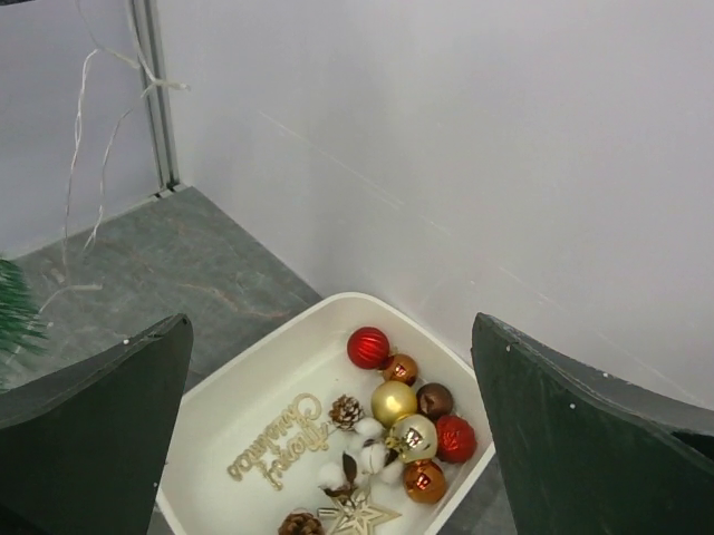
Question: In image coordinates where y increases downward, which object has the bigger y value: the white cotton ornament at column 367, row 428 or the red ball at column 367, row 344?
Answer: the white cotton ornament

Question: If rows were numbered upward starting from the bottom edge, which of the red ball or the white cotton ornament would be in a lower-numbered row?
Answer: the white cotton ornament

